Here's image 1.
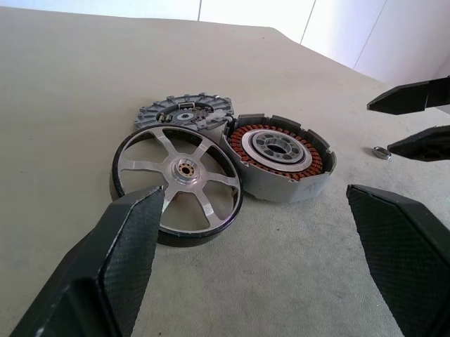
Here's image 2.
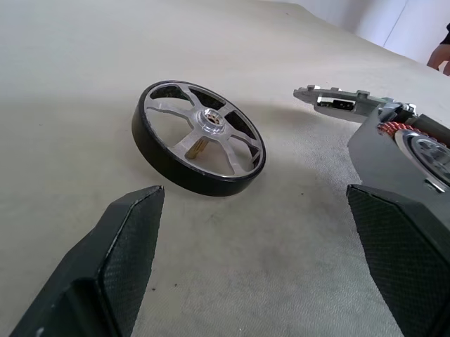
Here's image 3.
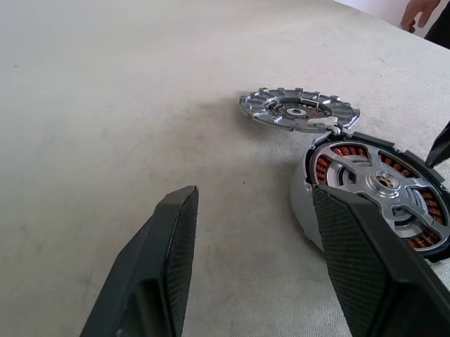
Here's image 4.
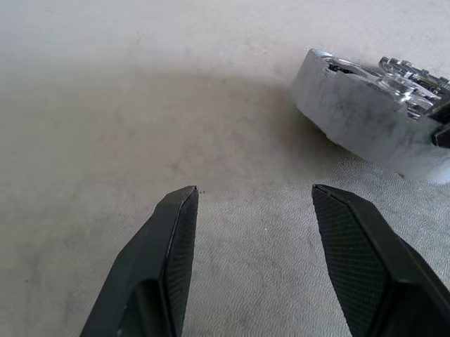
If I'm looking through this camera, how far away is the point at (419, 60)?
roughly 24.4 centimeters
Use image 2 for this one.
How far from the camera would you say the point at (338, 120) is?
roughly 26.3 centimeters
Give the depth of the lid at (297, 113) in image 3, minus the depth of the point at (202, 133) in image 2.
5.5 centimeters
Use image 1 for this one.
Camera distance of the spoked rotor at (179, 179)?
roughly 16.7 centimeters
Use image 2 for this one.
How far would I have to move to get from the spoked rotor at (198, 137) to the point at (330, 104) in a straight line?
roughly 12.3 centimeters
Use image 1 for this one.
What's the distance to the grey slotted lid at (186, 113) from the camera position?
roughly 26.1 centimeters
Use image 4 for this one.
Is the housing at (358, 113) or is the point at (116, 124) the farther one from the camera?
the point at (116, 124)
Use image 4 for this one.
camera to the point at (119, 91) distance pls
roughly 15.6 centimeters
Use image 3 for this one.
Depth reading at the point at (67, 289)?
roughly 11.9 centimeters
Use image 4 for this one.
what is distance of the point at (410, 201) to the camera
roughly 14.4 centimeters
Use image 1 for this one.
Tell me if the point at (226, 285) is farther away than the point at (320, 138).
no
